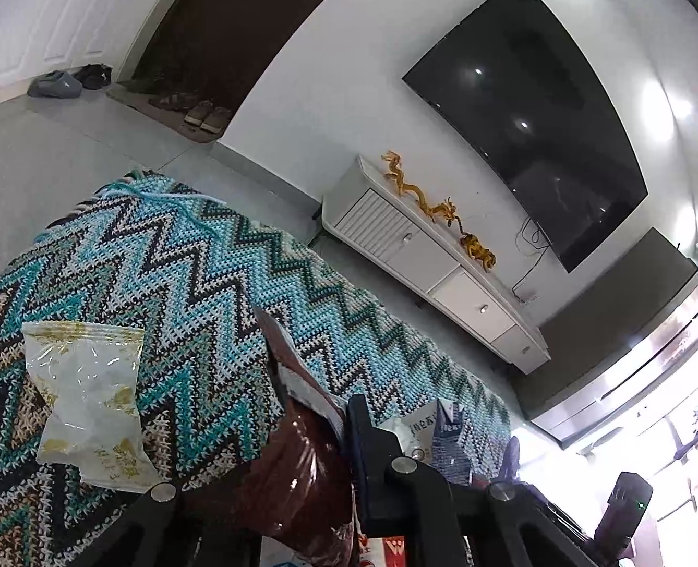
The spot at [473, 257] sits 155.9 centimeters from the camera.
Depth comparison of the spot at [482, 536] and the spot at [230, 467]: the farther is the spot at [230, 467].
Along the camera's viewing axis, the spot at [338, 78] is 118.7 centimeters out.
